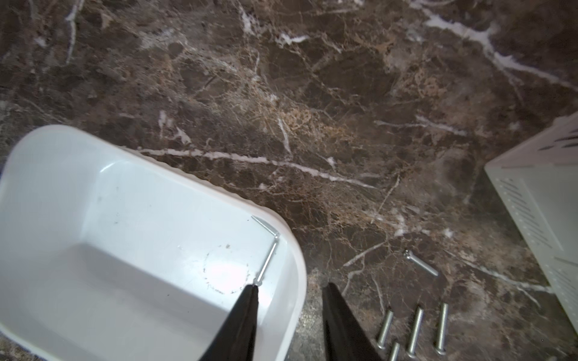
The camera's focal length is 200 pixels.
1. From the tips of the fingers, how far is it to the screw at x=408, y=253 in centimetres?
14.4cm.
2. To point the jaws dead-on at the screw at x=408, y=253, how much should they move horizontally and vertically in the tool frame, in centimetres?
Right: 11.1cm, down: 5.1cm.
